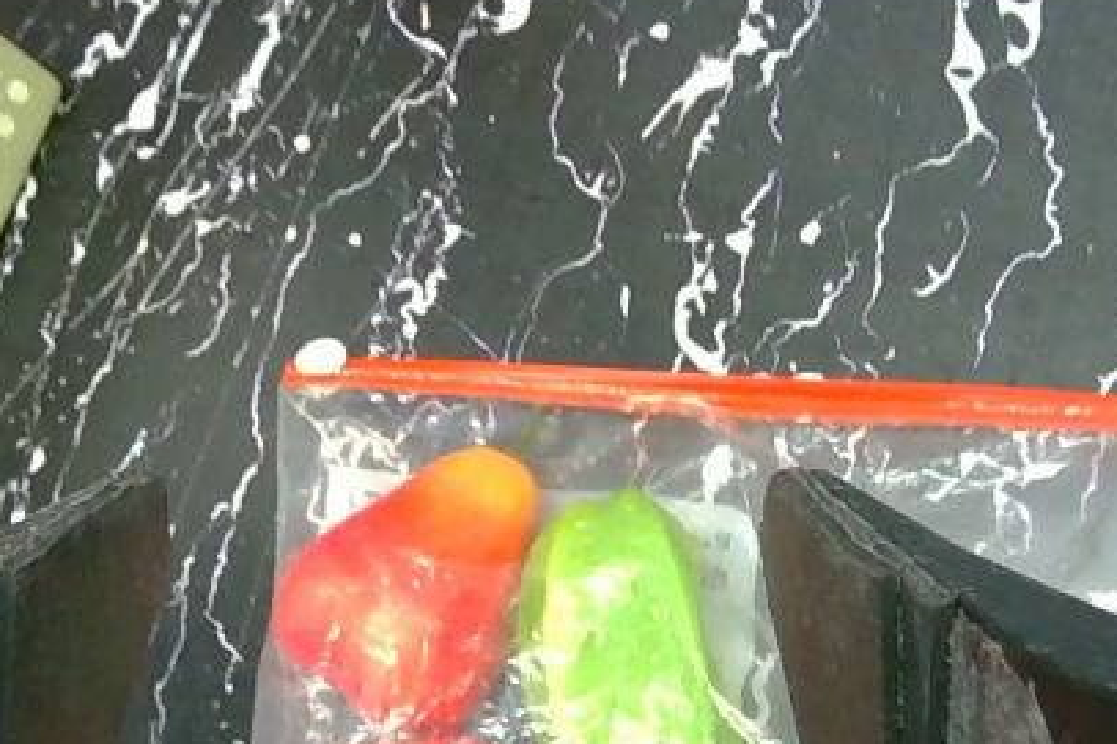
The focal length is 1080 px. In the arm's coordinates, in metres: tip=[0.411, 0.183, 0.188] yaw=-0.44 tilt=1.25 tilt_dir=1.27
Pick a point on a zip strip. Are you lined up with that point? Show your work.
Zip strip: pixel (572, 385)
Going straight down, the gripper lands at: (664, 595)
Gap right in the picture ≈ -0.035 m
Gap up in the picture ≈ 0.071 m
Picture right, in the arm's axes = (cos(yaw), sin(yaw)) = (cos(-0.44), sin(-0.44)) = (0.905, -0.426)
Picture up, in the arm's axes = (-sin(yaw), cos(yaw)) = (0.426, 0.905)
Move = gap right · picture right + gap up · picture up = -0.035 · (0.905, -0.426) + 0.071 · (0.426, 0.905) = (-0.001, 0.079) m
New position = tip + move = (0.411, 0.183) + (-0.001, 0.079) = (0.410, 0.262) m
Length of the move = √((-0.001)² + 0.079²) = 0.079 m
Lined up (within 0.02 m)? 0.079 ≥ 0.02, so no
